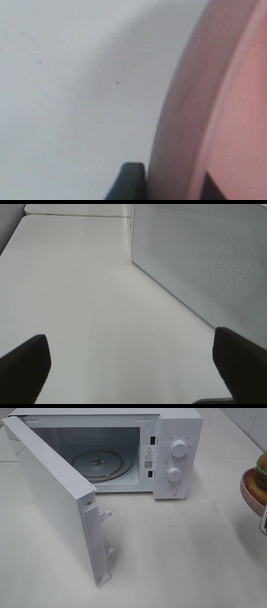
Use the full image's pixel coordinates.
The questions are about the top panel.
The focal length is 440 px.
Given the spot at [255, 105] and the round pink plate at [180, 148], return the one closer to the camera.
round pink plate at [180, 148]
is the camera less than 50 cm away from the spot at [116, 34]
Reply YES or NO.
YES
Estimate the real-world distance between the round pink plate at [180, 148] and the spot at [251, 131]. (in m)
0.055
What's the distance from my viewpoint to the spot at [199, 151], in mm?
85
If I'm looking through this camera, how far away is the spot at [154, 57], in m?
0.298
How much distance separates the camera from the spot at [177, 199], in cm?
8.9
